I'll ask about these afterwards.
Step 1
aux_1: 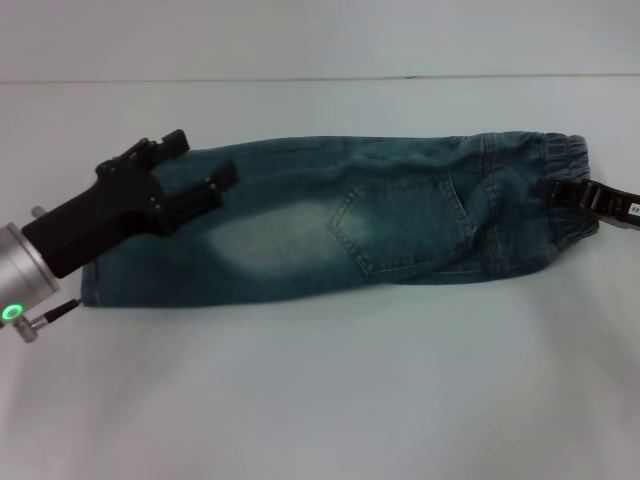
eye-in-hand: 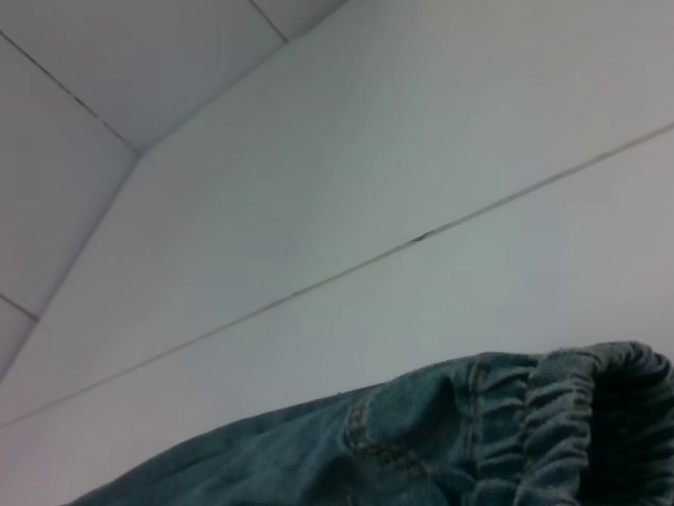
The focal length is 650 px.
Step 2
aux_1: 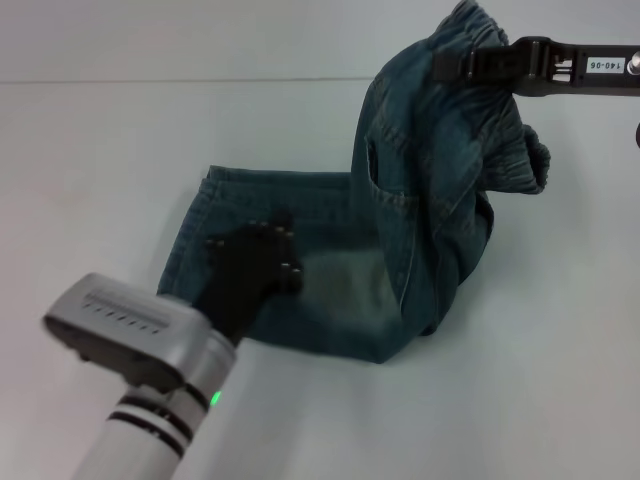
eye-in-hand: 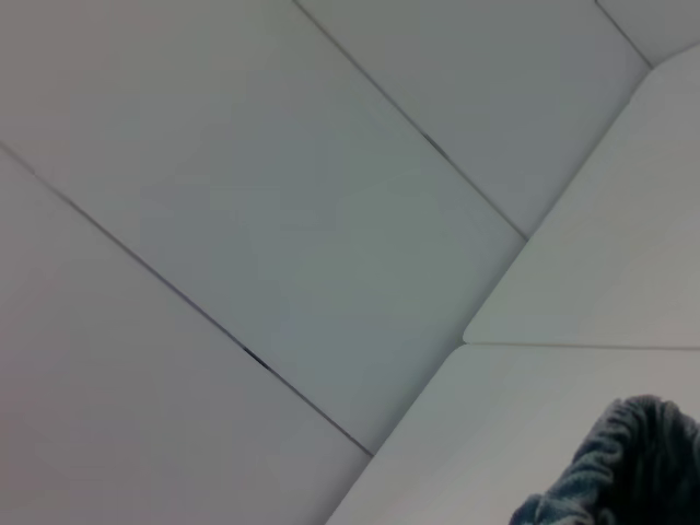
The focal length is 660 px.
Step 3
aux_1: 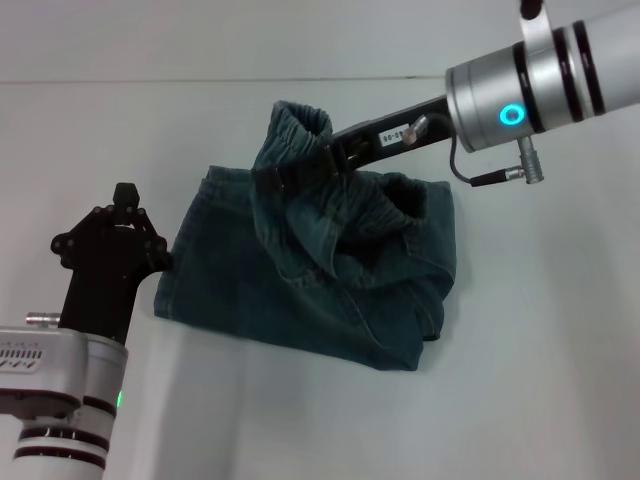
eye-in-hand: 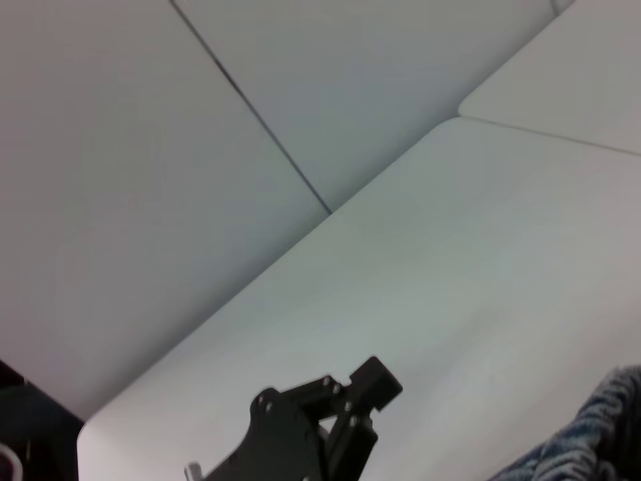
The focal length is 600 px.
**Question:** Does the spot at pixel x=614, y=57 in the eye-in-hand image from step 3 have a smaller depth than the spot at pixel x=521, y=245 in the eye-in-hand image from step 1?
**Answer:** No.

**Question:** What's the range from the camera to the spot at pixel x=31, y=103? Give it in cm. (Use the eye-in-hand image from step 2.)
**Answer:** 74.7 centimetres.

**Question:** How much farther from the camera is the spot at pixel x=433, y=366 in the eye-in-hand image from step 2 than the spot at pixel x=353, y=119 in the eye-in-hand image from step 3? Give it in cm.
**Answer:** 19.1 centimetres.

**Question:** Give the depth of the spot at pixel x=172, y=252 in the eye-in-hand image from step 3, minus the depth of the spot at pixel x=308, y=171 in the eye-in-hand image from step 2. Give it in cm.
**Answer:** -15.7 centimetres.

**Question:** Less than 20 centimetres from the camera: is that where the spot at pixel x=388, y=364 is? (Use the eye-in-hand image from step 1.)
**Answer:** No.

